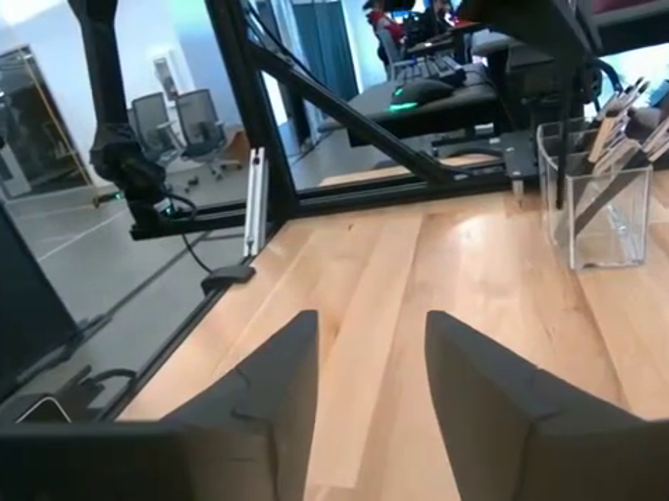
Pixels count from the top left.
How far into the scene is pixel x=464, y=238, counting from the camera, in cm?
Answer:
Depth: 45.5 centimetres.
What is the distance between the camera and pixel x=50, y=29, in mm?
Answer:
It's 4071 millimetres away.
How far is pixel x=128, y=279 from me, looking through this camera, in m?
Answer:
I'd estimate 2.781 metres.
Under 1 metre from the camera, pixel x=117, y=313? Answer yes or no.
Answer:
no
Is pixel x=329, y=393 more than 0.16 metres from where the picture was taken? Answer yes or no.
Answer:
yes
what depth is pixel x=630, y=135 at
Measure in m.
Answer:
0.354 metres, roughly.
